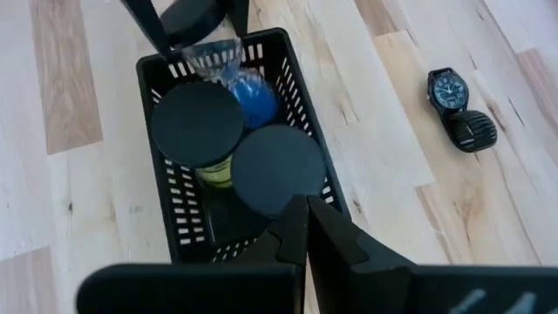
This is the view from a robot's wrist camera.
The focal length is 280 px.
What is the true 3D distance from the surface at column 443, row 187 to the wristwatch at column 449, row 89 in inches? About 3.4 inches, straight-line.
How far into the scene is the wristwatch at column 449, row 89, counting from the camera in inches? Roughly 9.8 inches from the viewpoint.
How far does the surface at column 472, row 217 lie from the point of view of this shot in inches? The depth is 9.2 inches.
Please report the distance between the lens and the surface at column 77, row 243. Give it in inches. Roughly 8.7 inches from the viewpoint.
